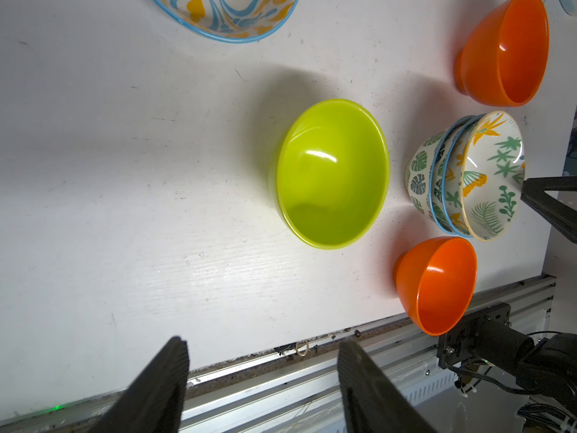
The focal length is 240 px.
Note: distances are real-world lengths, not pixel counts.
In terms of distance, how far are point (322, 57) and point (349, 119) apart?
0.080 meters

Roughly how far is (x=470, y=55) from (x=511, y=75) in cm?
7.7

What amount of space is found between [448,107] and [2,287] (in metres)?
0.483

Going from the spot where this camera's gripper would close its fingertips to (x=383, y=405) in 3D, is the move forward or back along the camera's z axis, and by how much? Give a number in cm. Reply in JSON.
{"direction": "back", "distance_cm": 2.8}

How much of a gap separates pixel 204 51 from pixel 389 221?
0.269 meters

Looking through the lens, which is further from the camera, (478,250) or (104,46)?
(478,250)

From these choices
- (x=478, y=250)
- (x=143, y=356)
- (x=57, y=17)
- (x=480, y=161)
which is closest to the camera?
(x=57, y=17)

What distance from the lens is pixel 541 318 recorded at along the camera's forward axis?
0.610 metres

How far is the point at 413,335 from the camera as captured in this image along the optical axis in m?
0.390

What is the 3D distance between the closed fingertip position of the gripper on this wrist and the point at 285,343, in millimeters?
196

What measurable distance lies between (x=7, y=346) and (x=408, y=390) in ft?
1.577

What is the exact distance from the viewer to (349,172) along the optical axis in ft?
0.784

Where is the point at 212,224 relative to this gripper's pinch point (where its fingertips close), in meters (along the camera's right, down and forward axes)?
(-0.060, -0.042, 0.116)

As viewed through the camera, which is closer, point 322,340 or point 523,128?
point 322,340

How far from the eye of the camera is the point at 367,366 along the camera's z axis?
8.1 cm

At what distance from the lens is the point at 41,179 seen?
0.149 m

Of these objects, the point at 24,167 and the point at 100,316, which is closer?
the point at 24,167

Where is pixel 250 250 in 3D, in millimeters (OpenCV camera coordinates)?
(-38, 31, 234)

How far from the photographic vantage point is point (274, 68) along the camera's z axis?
0.217 m

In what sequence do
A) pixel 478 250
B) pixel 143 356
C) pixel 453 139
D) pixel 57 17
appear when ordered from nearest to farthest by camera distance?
pixel 57 17
pixel 143 356
pixel 453 139
pixel 478 250

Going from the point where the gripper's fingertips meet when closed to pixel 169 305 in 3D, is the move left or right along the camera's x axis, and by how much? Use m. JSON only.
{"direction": "left", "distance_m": 0.096}

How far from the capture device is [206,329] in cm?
22.5

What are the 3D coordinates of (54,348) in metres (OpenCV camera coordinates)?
(-0.177, 0.093, 0.167)

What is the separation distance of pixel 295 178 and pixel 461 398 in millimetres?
525

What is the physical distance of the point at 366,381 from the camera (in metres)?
0.076

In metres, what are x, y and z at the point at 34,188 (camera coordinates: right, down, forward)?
(-0.173, -0.018, 0.148)

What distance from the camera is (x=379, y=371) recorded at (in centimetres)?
8.1
